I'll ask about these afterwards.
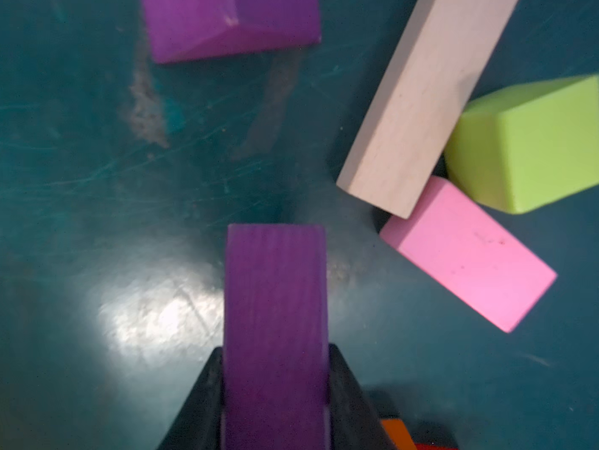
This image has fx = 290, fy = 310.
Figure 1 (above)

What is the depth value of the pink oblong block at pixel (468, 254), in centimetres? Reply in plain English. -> The camera sees the pink oblong block at pixel (468, 254) at a depth of 11.4 cm.
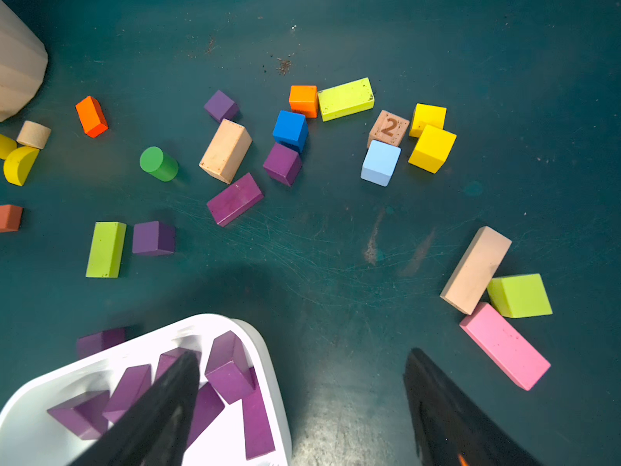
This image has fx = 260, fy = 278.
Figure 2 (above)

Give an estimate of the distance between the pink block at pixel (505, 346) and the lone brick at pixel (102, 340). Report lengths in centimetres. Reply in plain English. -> The Euclidean distance from the pink block at pixel (505, 346) to the lone brick at pixel (102, 340) measures 37.8 cm.
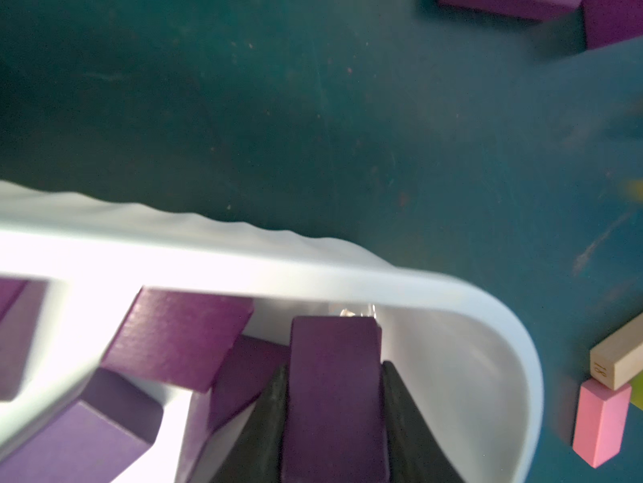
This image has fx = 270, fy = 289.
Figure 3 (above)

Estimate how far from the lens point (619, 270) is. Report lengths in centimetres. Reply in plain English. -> The camera depth at point (619, 270) is 18.1 cm.
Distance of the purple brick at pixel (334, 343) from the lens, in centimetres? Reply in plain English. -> The distance from the camera to the purple brick at pixel (334, 343) is 8.5 cm.
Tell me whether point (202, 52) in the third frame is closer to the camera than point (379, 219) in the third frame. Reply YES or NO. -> YES.
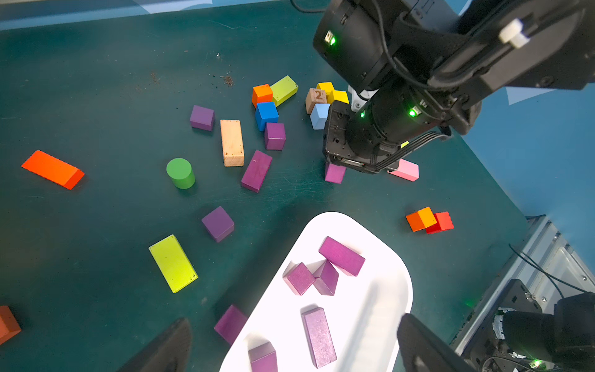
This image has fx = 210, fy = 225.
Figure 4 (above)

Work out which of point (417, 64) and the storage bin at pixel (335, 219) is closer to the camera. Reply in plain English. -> Point (417, 64) and the storage bin at pixel (335, 219) differ in depth, and the closer of them is point (417, 64).
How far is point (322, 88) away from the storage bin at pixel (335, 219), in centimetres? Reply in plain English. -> The 3D distance between point (322, 88) and the storage bin at pixel (335, 219) comes to 25.9 cm.
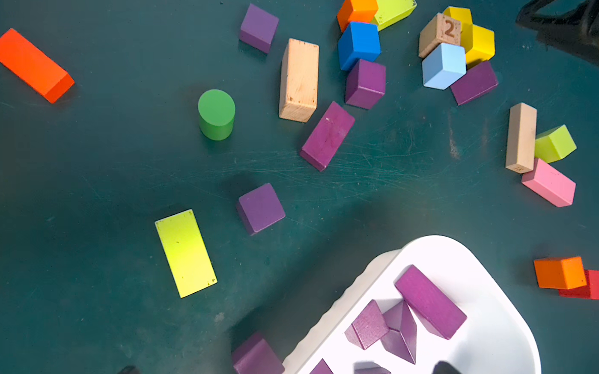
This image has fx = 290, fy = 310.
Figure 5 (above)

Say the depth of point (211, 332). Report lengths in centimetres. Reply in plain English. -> Point (211, 332) lies at roughly 22.5 cm from the camera.
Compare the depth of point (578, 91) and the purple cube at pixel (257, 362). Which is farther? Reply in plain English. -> Depth comparison of point (578, 91) and the purple cube at pixel (257, 362): the farther is point (578, 91).
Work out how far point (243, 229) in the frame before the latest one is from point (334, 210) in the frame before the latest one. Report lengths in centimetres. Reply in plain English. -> In the real scene, point (243, 229) in the frame before the latest one and point (334, 210) in the frame before the latest one are separated by 14.9 cm, point to point.
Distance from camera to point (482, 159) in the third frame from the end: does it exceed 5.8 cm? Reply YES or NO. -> YES.
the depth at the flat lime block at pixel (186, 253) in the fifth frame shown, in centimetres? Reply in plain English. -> Measured from the camera, the flat lime block at pixel (186, 253) in the fifth frame shown is 21.7 cm away.
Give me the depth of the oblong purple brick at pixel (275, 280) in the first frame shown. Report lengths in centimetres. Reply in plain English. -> From the lens, the oblong purple brick at pixel (275, 280) in the first frame shown is about 8.3 cm away.
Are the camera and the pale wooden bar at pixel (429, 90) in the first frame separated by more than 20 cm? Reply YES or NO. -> NO.
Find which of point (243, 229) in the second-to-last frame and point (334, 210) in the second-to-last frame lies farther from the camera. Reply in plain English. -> Of point (243, 229) in the second-to-last frame and point (334, 210) in the second-to-last frame, the more remote from the camera is point (334, 210) in the second-to-last frame.
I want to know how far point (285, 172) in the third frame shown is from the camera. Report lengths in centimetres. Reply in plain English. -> The depth of point (285, 172) in the third frame shown is 10.3 cm.
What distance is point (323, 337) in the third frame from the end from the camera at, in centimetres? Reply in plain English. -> The camera sees point (323, 337) in the third frame from the end at a depth of 8.6 cm.
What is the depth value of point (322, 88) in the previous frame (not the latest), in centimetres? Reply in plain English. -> The distance between the lens and point (322, 88) in the previous frame (not the latest) is 40.2 cm.
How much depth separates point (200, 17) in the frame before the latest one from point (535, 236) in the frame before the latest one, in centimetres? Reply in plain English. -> From the camera, point (535, 236) in the frame before the latest one is more distant than point (200, 17) in the frame before the latest one by 6.5 cm.
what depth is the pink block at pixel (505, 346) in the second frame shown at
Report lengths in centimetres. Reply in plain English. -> The image puts the pink block at pixel (505, 346) in the second frame shown at a depth of 23.6 cm.
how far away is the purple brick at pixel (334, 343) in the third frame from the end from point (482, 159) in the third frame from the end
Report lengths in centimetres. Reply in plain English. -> The distance of point (482, 159) in the third frame from the end from the purple brick at pixel (334, 343) in the third frame from the end is about 10.7 cm.
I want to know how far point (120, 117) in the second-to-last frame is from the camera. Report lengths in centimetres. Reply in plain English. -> From where the picture was taken, point (120, 117) in the second-to-last frame is about 29.7 cm away.
